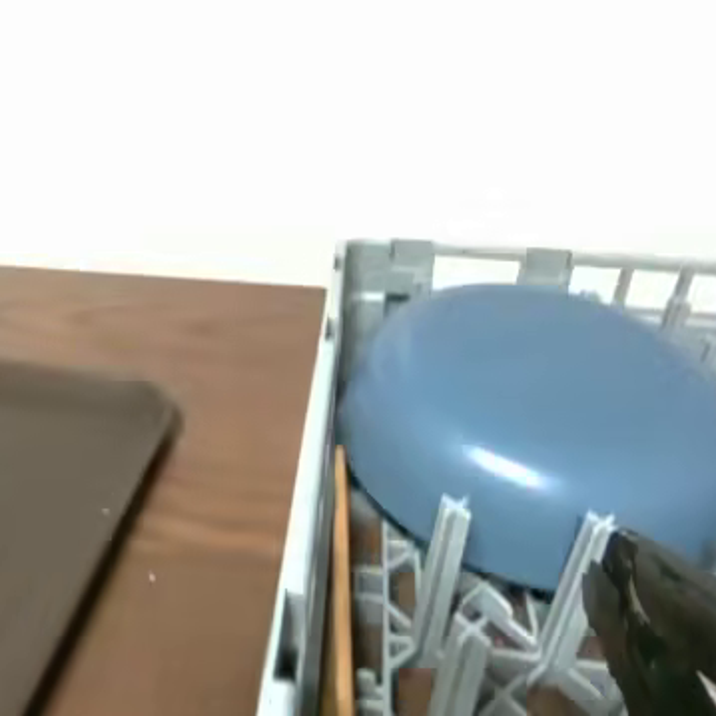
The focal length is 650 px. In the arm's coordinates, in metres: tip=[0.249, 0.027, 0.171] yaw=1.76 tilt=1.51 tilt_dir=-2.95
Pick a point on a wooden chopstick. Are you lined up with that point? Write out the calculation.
Wooden chopstick: pixel (340, 577)
Where the gripper would land if it went straight down: below the image
Gap right in the image ≈ 0.029 m
Gap up in the image ≈ 0.124 m
Image right, in the arm's axes = (cos(yaw), sin(yaw)) = (cos(1.76), sin(1.76)) = (-0.188, 0.982)
Image up, in the arm's axes = (-sin(yaw), cos(yaw)) = (-0.982, -0.188)
Move = gap right × image right + gap up × image up = 0.029 × (-0.188, 0.982) + 0.124 × (-0.982, -0.188) = (-0.127, 0.005) m
New position = tip + move = (0.249, 0.027) + (-0.127, 0.005) = (0.122, 0.032) m
Length of the move = √((-0.127)² + 0.005²) = 0.127 m
Lined up (within 0.02 m)? 0.127 ≥ 0.02, so no
